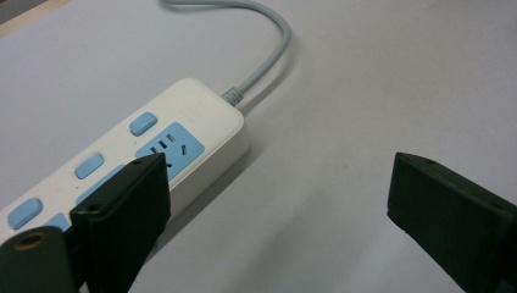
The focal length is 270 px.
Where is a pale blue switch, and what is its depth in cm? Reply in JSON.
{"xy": [144, 122], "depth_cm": 17.9}
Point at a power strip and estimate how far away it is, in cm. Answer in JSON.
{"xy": [187, 126], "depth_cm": 17.6}
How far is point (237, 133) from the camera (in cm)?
16.9
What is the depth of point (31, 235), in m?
0.059
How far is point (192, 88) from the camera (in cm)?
19.5
